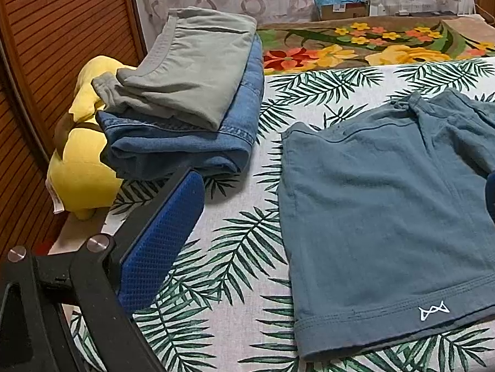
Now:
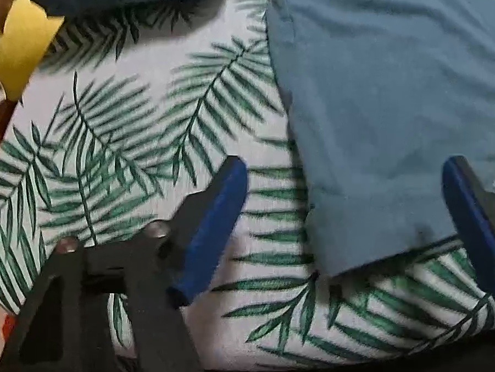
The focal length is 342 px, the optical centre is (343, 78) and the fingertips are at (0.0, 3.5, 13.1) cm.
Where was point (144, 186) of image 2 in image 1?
[199, 303]
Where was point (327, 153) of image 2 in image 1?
[308, 291]
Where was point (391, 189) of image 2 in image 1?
[347, 312]
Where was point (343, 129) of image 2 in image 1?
[322, 275]
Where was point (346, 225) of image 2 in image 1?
[314, 331]
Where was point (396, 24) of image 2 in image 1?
[371, 194]
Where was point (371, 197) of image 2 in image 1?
[332, 316]
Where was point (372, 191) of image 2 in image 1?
[334, 313]
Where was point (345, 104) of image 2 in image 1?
[326, 259]
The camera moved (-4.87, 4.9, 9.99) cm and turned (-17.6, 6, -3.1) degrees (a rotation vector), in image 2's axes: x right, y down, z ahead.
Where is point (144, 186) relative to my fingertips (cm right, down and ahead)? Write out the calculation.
In image 1: (199, 303)
Lens distortion: too large to triangulate
Depth ~ 13.8 cm
Right of the camera ~ -9.6 cm
Down from the camera ~ 5.2 cm
Offset = (right, down, depth) - fingertips = (-9.6, 5.2, 13.8) - (0.0, 3.5, 13.1) = (-9.6, 1.7, 0.7) cm
Would the fingertips close on that exact spot? no
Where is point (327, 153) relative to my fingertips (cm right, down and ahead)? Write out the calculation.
In image 1: (308, 291)
Lens distortion: too large to triangulate
Depth ~ 14.8 cm
Right of the camera = (x - centre x) * depth / focal length = (327 - 343) * 14.8 / 342 = -0.7 cm
Down from the camera = (y - centre y) * depth / focal length = (153 - 78) * 14.8 / 342 = 3.2 cm
Offset = (right, down, depth) - fingertips = (-0.7, 3.2, 14.8) - (0.0, 3.5, 13.1) = (-0.7, -0.3, 1.7) cm
Would the fingertips close on that exact spot? no
